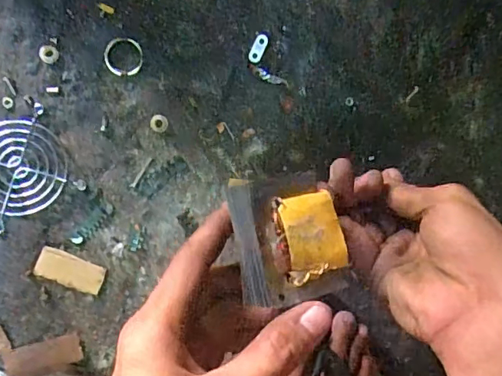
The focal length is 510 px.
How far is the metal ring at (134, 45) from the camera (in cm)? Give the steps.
Endpoints: (103, 57), (143, 57)
True size ≈ 3.3 cm
Size in the image = 143 - 103 = 40 px
Distance from the camera = focal length · true size / size in the image = 510 · 3.3 / 40 = 42.1 cm
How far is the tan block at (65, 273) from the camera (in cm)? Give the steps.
Endpoints: (37, 258), (103, 283)
True size ≈ 5.6 cm
Size in the image = √((103 - 37)² + (283 - 258)²) = 71 px
Distance from the camera = focal length · true size / size in the image = 510 · 5.6 / 71 = 40.2 cm
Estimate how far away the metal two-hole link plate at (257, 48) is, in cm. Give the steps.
Endpoints: (265, 33), (251, 63)
True size ≈ 2.7 cm
Size in the image = √((265 - 251)² + (63 - 33)²) = 33 px
Distance from the camera = focal length · true size / size in the image = 510 · 2.7 / 33 = 41.7 cm
